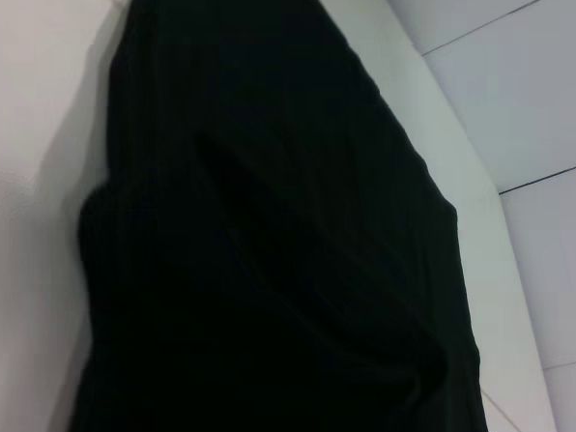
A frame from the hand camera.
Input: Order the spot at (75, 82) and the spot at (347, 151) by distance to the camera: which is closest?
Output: spot at (75, 82)
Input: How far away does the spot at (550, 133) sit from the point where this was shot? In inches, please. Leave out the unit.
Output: 41.0
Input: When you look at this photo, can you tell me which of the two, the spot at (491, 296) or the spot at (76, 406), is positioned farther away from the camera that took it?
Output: spot at (491, 296)
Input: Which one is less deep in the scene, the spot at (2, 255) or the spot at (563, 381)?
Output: spot at (2, 255)
